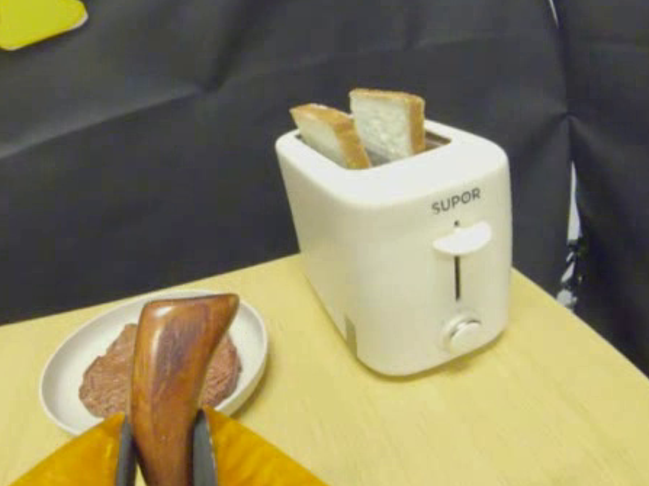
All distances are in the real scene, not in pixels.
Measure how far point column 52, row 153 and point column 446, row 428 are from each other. approximately 62.6 cm
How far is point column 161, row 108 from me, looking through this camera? approximately 60.5 cm
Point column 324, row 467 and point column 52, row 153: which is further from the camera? point column 52, row 153
